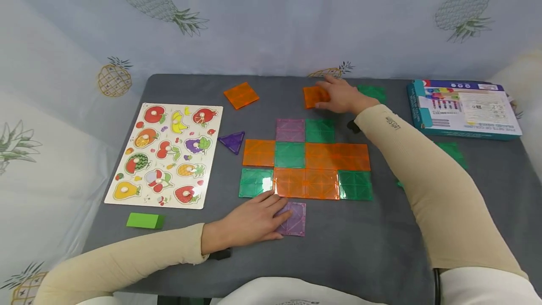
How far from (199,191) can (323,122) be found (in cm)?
36.1

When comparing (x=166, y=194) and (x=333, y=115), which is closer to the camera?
(x=166, y=194)

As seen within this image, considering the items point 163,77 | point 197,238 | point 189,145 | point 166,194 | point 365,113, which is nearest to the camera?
point 197,238

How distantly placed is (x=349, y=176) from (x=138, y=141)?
1.738 feet

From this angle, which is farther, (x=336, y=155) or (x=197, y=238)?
(x=336, y=155)

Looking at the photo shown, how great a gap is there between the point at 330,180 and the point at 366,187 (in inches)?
3.18

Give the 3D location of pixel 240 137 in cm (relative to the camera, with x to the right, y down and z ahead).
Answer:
(-7.9, -4.3, 49.9)

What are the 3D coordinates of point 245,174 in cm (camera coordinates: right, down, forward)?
(-6.2, 5.7, 45.6)

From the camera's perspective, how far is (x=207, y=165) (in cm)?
47.0

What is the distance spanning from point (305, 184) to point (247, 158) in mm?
153

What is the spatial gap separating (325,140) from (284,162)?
124mm

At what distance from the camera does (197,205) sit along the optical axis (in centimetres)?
43.2

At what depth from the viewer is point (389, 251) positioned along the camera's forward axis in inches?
15.67

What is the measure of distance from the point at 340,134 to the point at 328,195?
6.91 inches

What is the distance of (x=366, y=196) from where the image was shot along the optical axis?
1.438ft

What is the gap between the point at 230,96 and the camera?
547 mm

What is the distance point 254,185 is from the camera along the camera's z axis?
1.458ft

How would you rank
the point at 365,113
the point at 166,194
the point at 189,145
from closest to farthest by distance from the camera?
the point at 365,113 → the point at 166,194 → the point at 189,145

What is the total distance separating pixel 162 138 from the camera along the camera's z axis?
499 millimetres

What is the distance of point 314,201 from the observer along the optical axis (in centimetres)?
43.4

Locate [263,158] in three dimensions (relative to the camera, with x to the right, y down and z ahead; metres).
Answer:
(-0.020, 0.017, 0.470)

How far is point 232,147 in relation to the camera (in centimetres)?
48.3

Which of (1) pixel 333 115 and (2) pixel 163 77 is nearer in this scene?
(1) pixel 333 115
